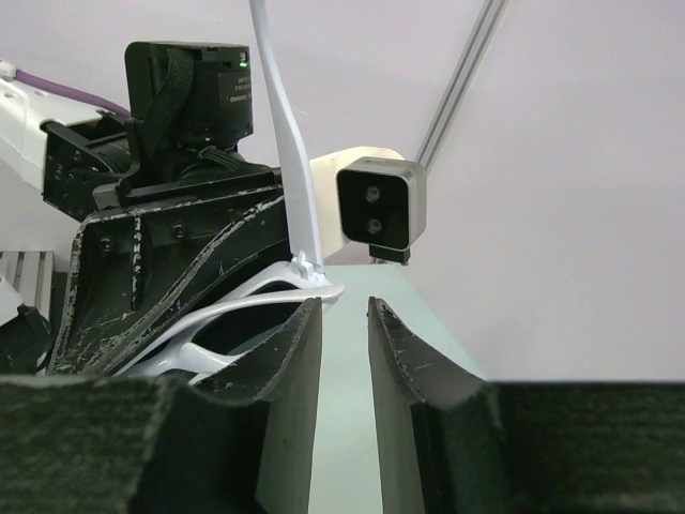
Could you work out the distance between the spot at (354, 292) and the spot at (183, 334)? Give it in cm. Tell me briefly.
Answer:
About 78.3 cm apart.
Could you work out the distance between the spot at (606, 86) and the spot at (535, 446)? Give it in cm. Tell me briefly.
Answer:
About 78.8 cm apart.
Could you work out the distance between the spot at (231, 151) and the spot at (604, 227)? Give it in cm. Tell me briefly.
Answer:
About 63.9 cm apart.
